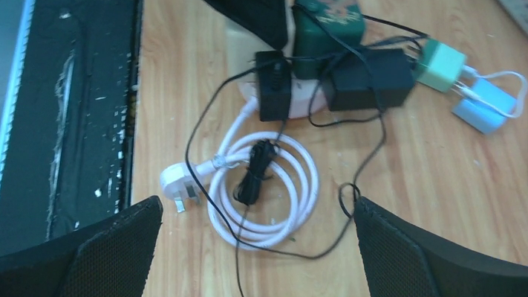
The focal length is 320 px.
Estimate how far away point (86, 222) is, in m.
0.305
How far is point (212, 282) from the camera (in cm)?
29.0
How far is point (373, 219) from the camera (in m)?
0.121
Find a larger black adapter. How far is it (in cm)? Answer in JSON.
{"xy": [350, 84], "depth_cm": 26.0}
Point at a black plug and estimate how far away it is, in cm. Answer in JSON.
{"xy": [273, 75], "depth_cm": 25.2}
